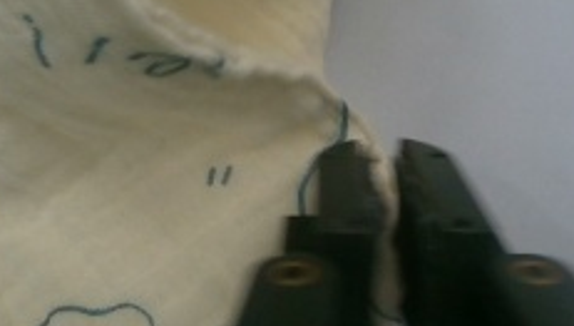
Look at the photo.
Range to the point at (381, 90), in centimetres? 13.7cm
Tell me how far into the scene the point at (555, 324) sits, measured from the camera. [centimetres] 6.1cm
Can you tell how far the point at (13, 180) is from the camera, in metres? 0.117m
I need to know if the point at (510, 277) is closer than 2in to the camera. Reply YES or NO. NO
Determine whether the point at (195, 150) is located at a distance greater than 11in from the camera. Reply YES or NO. NO
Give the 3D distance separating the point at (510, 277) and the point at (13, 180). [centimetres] 9.9cm
